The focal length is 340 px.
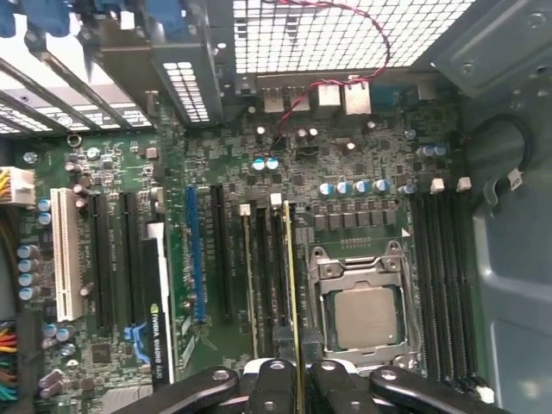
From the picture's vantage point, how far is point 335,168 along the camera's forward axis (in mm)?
250

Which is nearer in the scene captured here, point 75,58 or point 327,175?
point 75,58

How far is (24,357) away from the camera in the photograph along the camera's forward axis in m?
0.206

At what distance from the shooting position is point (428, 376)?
0.801 feet

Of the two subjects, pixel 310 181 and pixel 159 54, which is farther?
pixel 310 181

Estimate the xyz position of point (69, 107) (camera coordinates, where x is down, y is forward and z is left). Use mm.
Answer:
(-59, 192, 116)

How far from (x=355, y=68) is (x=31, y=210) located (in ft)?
0.772

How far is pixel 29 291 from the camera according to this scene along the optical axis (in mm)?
220

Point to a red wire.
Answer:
(387, 50)

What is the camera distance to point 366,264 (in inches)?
9.56

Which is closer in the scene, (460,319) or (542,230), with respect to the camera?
(542,230)

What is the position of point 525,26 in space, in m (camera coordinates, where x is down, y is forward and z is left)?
(-0.083, 0.151, -0.112)

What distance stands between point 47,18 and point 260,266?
17.6cm

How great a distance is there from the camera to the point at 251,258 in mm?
239

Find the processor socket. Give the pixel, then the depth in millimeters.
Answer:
(366,315), 238 millimeters

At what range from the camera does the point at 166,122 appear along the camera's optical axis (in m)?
0.178

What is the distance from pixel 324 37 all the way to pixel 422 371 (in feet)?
0.762

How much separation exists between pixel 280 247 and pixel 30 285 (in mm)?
167

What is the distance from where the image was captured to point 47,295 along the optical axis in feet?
0.742
